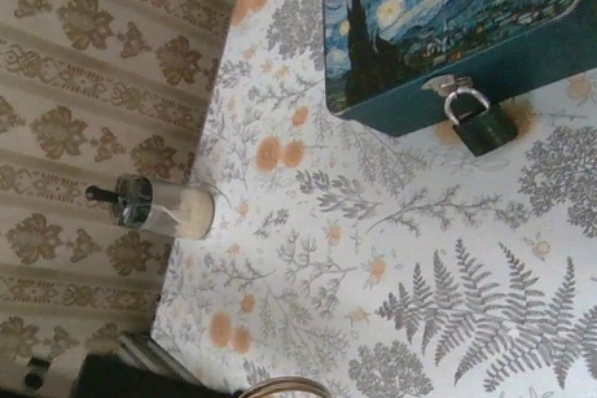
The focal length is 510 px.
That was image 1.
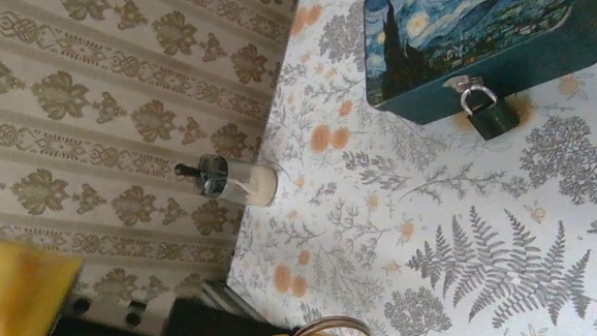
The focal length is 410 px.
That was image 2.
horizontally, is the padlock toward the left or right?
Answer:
Right.
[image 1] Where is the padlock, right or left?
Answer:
Right.
